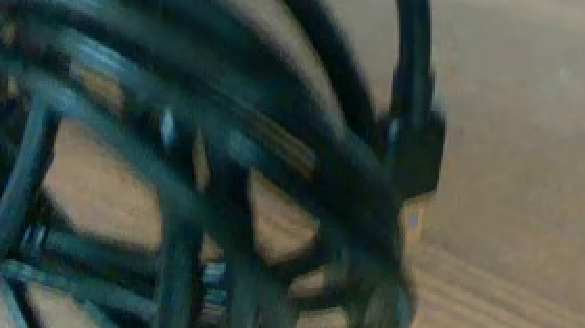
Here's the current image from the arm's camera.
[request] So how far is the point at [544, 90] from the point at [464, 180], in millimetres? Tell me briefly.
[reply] About 107 mm apart.
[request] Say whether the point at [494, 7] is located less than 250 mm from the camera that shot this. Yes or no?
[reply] No.
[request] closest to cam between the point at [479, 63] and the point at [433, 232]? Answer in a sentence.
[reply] I'd say the point at [433, 232].
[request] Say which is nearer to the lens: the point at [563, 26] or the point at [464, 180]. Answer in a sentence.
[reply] That would be the point at [464, 180].
